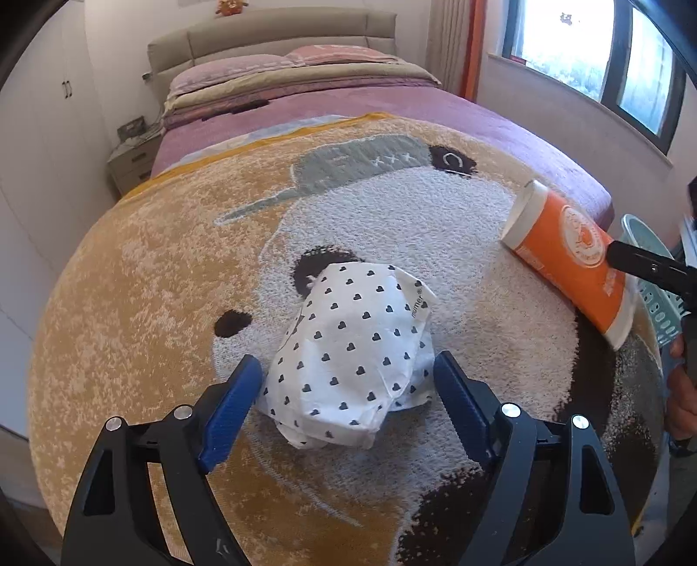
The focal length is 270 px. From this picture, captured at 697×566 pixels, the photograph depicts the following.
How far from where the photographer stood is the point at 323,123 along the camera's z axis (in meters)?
0.278

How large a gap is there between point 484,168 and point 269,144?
222 millimetres

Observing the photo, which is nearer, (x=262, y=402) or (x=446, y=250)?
(x=262, y=402)

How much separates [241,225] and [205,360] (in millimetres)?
94

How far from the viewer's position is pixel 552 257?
5.15 inches

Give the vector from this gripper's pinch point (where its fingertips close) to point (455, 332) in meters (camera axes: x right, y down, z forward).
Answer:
(0.056, -0.012, 0.000)

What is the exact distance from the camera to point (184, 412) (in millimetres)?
66

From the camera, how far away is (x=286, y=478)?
0.091 metres

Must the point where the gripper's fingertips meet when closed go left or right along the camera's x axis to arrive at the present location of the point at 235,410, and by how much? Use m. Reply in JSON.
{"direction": "left", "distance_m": 0.040}

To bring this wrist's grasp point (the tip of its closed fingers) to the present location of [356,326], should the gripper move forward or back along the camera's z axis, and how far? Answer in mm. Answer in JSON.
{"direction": "back", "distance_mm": 25}

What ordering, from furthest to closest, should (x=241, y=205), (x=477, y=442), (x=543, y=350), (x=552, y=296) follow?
(x=241, y=205) → (x=552, y=296) → (x=543, y=350) → (x=477, y=442)

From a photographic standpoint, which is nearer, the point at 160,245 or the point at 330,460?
the point at 330,460

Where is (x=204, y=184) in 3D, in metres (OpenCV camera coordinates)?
(-0.126, -0.090, 0.196)

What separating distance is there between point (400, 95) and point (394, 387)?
145.7 centimetres

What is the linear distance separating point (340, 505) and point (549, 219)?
0.190 metres

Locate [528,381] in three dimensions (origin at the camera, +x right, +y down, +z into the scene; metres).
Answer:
(0.096, 0.050, 0.114)

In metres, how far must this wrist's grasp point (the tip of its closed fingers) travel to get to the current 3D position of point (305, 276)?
0.051

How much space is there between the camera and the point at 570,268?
0.405 feet

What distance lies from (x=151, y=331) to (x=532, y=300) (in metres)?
0.233

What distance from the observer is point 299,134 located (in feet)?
0.835

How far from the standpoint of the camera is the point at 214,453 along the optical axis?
0.061m

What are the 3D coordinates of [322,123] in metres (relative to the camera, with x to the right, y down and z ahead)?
(-0.032, -0.198, 0.278)

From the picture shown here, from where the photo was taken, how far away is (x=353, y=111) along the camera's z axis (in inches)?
34.47

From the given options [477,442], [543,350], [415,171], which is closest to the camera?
[477,442]

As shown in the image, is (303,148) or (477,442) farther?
(303,148)

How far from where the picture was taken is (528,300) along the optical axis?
0.467 ft

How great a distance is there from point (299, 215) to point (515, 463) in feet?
0.575
